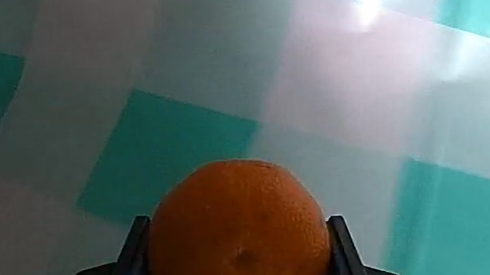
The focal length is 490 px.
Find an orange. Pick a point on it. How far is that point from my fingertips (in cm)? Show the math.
Where the fingertips would meet: pixel (247, 248), depth ≈ 12.9 cm
Orange: pixel (240, 247), depth ≈ 10.3 cm
Forward = object depth - fingertip depth = 10.3 - 12.9 = -2.6 cm
Right of the fingertips ≈ -0.2 cm
Down from the fingertips ≈ -0.8 cm
Distance = √(forward² + right² + down²) = √((-2.6)² + (-0.2)² + (-0.8)²) = 2.7 cm
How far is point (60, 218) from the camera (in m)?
0.173
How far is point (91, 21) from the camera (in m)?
0.198
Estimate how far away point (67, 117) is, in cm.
19.4
